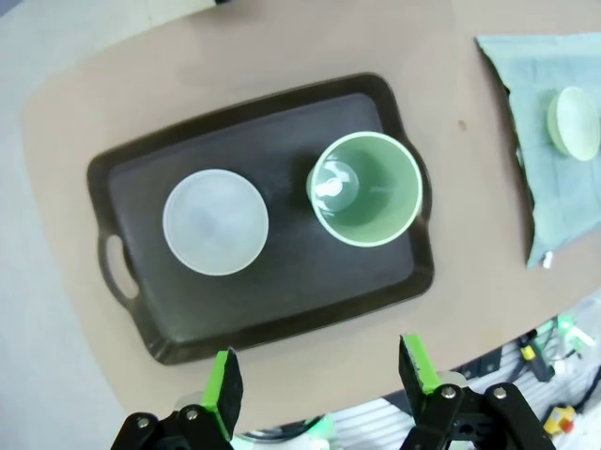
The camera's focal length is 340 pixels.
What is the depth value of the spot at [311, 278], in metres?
Around 0.435 metres.
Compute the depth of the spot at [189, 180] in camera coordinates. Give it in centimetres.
I'd estimate 37.3 centimetres.
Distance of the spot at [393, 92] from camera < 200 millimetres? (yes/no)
no
